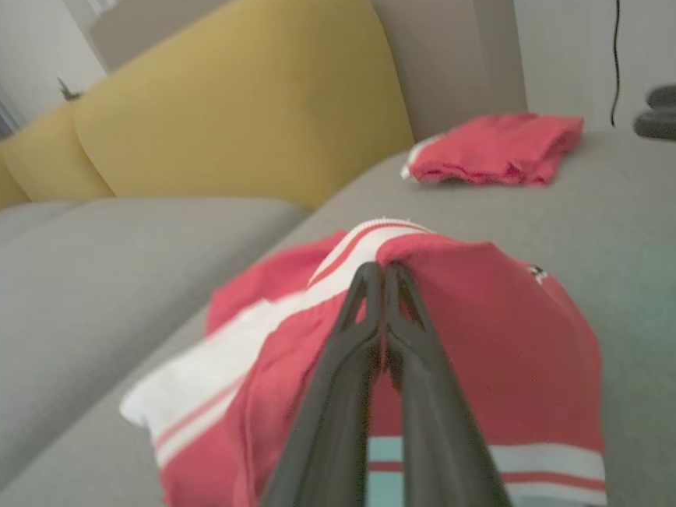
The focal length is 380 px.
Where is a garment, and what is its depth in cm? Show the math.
Location: (503, 149)
Edge pixels: (414, 146), (570, 150)
Apparent size = √((570 − 414)² + (150 − 146)²) = 156 px
True size ≈ 17.9 cm
Distance from the camera = focal length × true size / apparent size = 380 × 17.9 / 156 = 43.6 cm
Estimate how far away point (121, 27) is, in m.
1.306
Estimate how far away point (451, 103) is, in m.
0.848
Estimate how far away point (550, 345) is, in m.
0.142
